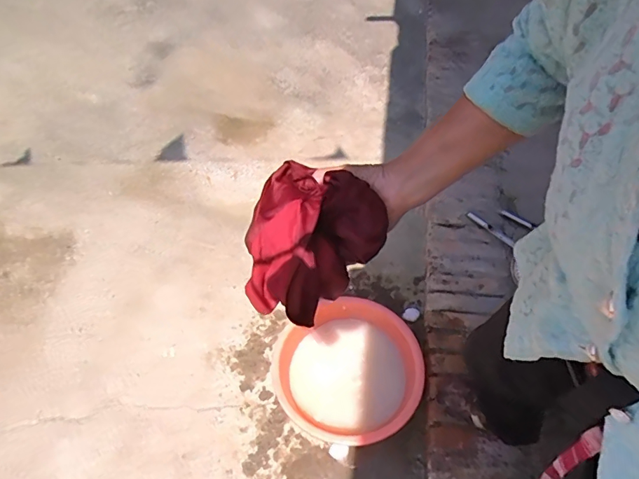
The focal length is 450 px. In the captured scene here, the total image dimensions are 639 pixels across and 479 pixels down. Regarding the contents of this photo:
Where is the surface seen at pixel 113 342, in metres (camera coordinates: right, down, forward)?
(-0.590, 0.294, 1.277)

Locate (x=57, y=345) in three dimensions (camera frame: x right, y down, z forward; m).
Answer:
(-0.752, 0.305, 1.276)

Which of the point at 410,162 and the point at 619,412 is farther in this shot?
the point at 410,162

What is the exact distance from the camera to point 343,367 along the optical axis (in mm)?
1173

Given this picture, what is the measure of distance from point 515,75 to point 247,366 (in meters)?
1.027

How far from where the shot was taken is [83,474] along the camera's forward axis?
108.0 centimetres

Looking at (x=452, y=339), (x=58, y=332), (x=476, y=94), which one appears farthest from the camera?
(x=58, y=332)

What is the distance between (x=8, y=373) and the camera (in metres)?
1.229

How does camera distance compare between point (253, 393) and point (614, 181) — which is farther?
point (253, 393)

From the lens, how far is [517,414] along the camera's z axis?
808mm

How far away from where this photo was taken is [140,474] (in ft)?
3.532

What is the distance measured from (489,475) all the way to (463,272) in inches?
20.55

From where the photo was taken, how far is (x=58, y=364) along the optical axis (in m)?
1.242

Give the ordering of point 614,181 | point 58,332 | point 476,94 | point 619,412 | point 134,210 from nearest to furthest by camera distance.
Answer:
point 614,181, point 619,412, point 476,94, point 58,332, point 134,210

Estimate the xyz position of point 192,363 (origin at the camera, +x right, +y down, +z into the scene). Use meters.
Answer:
(-0.354, 0.344, 1.244)

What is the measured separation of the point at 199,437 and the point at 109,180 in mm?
992

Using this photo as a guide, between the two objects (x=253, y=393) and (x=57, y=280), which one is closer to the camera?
(x=253, y=393)

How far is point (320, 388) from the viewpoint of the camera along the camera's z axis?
1148 millimetres

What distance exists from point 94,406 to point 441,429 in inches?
34.94

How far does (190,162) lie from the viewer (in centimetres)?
169.6

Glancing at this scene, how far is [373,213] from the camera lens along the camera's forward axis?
0.450 metres

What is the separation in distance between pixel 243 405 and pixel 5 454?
0.597 metres

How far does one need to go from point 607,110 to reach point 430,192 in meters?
0.244
